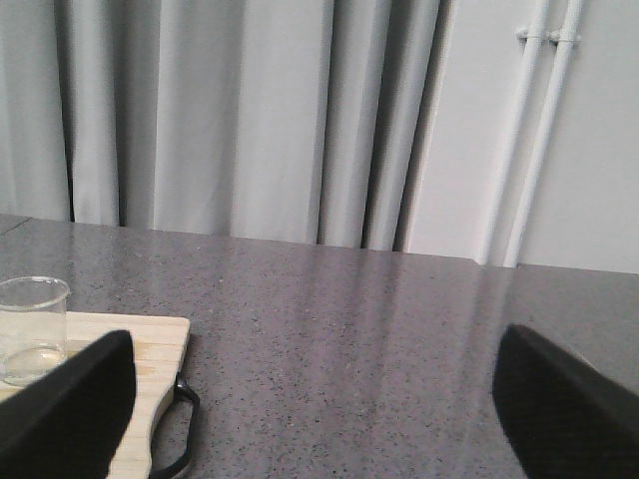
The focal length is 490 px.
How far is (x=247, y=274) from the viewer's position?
618 mm

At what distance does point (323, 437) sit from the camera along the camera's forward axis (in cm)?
34.8

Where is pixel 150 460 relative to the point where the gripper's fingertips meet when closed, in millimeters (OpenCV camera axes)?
(-101, 103, 169)

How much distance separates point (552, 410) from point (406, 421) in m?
0.307

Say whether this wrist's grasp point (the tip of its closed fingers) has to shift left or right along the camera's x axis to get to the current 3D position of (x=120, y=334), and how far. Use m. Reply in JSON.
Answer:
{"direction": "left", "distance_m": 0.045}

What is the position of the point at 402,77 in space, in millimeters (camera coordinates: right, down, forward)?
(117, -224, 723)

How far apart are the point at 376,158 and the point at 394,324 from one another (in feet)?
1.046

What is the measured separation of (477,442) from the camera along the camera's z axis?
364 mm

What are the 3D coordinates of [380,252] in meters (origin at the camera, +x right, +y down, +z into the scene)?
(0.092, 0.038, 0.777)

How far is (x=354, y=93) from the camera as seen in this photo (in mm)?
717

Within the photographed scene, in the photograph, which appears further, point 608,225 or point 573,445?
point 608,225

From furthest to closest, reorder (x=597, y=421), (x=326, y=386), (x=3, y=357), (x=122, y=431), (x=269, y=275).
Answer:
(x=269, y=275)
(x=326, y=386)
(x=3, y=357)
(x=122, y=431)
(x=597, y=421)

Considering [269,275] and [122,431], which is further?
[269,275]

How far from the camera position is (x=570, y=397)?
0.287ft

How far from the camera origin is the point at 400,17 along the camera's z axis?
712 millimetres

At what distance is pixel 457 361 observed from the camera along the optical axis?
0.476 metres

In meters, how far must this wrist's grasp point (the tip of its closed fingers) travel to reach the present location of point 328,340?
0.374

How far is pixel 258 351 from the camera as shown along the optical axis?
44.6cm

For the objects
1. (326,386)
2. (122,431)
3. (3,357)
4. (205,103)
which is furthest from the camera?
(205,103)

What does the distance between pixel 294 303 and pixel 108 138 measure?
14.70 inches

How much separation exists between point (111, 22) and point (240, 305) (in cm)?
43.1

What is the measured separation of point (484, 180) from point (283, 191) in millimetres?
316

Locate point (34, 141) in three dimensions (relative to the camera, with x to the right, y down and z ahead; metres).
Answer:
(-0.401, -0.122, 0.685)

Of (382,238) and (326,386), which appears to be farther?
(382,238)

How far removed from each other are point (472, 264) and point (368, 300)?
260 millimetres

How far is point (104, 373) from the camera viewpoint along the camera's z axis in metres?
0.097

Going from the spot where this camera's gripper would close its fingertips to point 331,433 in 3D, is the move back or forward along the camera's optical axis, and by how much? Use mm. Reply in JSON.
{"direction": "forward", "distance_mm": 237}
